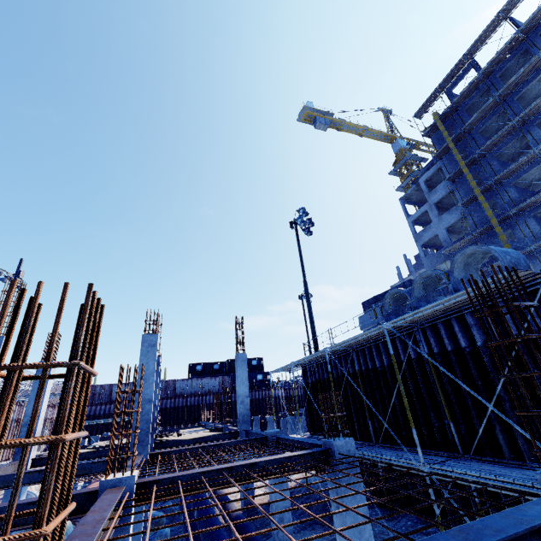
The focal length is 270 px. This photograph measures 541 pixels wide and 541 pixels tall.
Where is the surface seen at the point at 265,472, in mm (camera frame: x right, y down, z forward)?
(-115, 4597, 6230)

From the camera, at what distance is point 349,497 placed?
20.7 ft

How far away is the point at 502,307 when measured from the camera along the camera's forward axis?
3.49m

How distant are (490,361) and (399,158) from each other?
60100 mm

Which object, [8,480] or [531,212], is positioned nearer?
[8,480]

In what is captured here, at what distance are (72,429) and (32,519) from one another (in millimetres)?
5324

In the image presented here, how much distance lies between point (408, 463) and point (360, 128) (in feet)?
202

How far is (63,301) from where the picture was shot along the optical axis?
6.06 feet

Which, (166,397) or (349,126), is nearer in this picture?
(166,397)

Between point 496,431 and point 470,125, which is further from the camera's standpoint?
point 470,125

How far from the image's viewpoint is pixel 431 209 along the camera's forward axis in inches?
1457

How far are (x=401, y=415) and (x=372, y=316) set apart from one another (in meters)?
7.22

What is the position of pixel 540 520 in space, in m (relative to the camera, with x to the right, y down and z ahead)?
(2.31, 2.14, 2.35)

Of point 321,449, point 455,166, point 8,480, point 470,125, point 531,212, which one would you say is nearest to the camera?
point 321,449

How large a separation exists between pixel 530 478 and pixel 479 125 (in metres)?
38.3

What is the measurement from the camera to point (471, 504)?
7938mm

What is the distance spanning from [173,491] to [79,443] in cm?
435

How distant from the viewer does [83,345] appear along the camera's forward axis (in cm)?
189

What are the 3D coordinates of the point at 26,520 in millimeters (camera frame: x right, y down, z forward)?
(-4265, 4360, 4772)

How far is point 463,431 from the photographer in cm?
812

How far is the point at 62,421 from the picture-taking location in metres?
1.57

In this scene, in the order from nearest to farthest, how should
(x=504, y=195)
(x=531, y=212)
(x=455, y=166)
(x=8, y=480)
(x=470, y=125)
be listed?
(x=8, y=480)
(x=531, y=212)
(x=504, y=195)
(x=470, y=125)
(x=455, y=166)

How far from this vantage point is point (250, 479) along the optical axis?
19.9 feet
